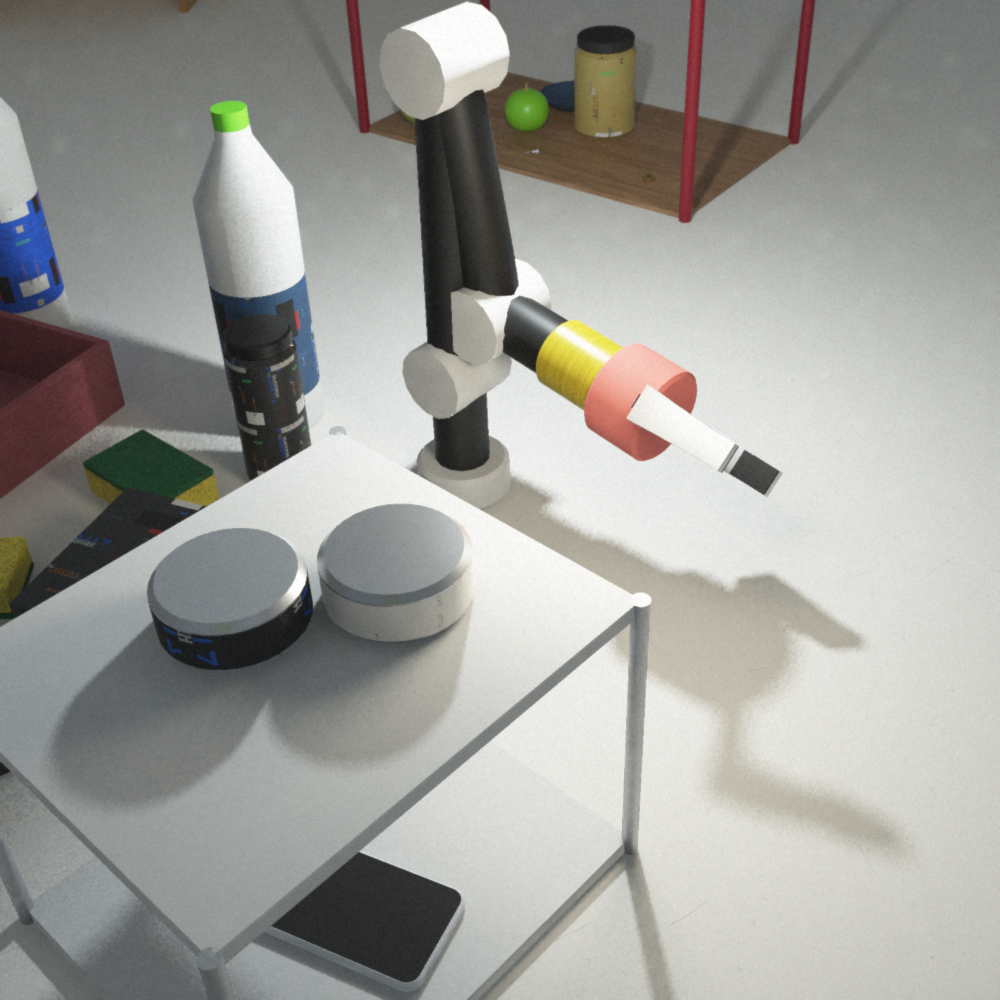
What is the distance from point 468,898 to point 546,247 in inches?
36.03

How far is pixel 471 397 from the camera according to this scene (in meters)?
1.06

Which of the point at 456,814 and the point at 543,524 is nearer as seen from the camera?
the point at 456,814

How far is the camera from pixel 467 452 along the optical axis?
1.10m

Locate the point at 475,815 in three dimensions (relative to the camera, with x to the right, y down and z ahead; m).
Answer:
(-0.016, 0.211, 0.850)

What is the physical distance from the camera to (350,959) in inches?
29.88

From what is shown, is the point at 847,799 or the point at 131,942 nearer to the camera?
the point at 131,942

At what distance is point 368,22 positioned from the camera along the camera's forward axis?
2.22 m

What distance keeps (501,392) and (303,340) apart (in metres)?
0.21

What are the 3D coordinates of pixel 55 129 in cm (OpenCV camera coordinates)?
(-65.7, -54.7, 187.7)

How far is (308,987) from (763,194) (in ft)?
3.90

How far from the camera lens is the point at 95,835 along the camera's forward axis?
1.931 ft

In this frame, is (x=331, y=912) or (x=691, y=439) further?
(x=691, y=439)

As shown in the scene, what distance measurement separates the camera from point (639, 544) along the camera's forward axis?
108.3 cm

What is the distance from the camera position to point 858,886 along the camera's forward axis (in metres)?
0.81

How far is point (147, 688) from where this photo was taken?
662mm

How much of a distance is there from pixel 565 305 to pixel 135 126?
837 mm
